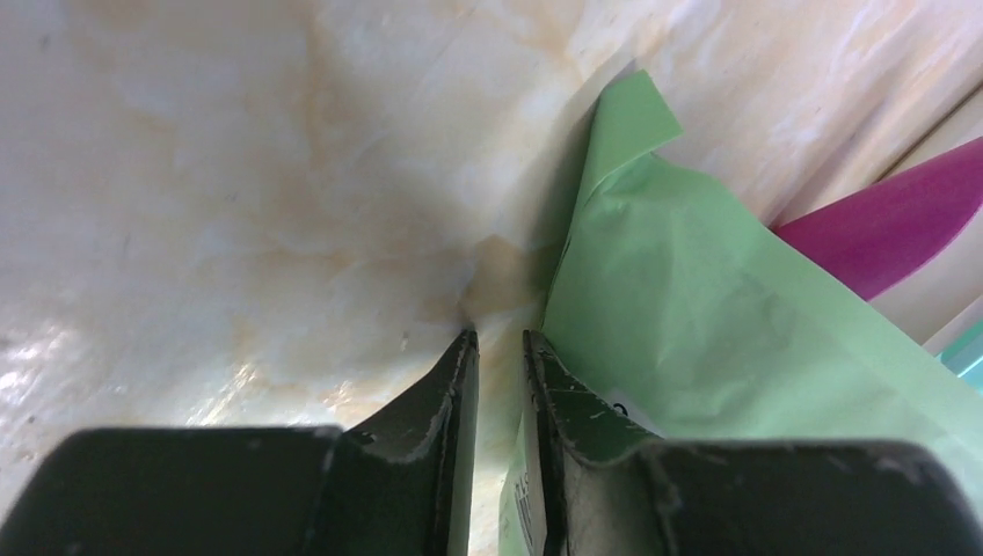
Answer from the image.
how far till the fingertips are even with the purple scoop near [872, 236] 68 mm
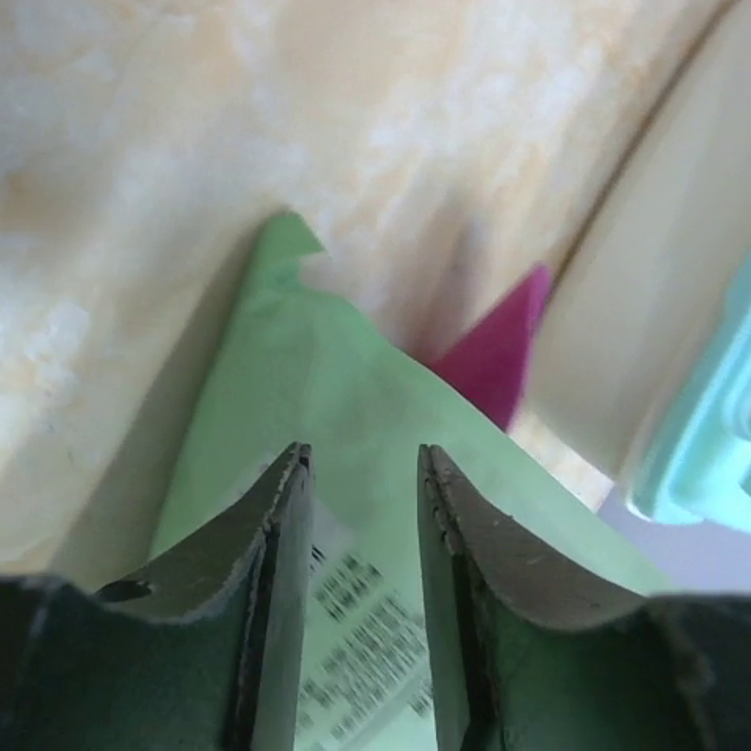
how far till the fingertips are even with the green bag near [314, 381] 33 mm
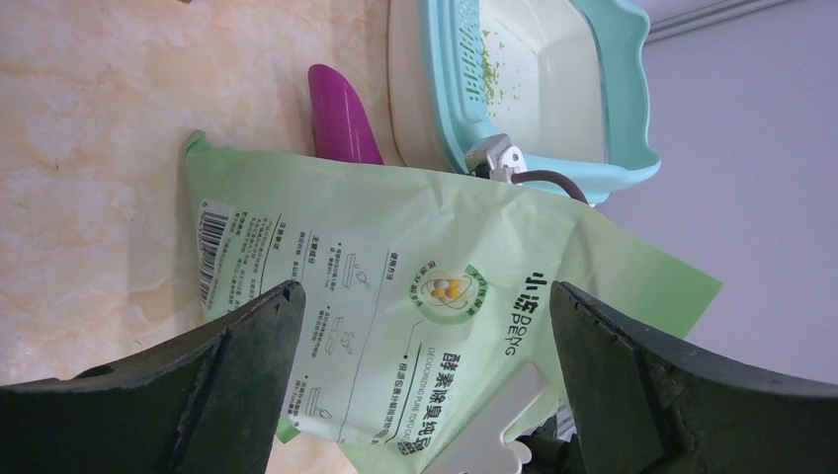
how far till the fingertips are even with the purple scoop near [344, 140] 216 mm
